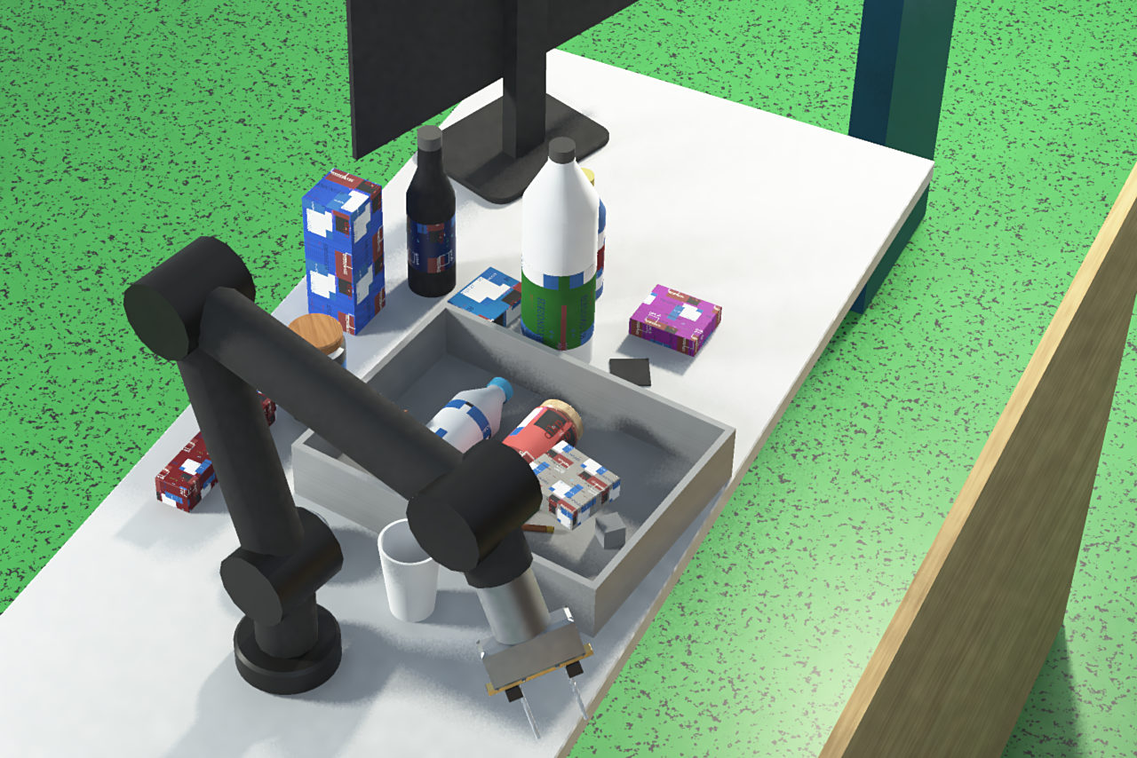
**Question:** Tell me how wide the box @ [675, 319] is. Report lengths in feet. Just the number.
**Answer:** 0.3

**Question:** How wide is the bottle @ [560, 255] from the gripper's point of view? Report lengths in feet. Just the number.
**Answer:** 0.3

**Question:** How far back from the lens is the bottle @ [560, 255]? Report lengths in feet. Just the number.
**Answer:** 9.6

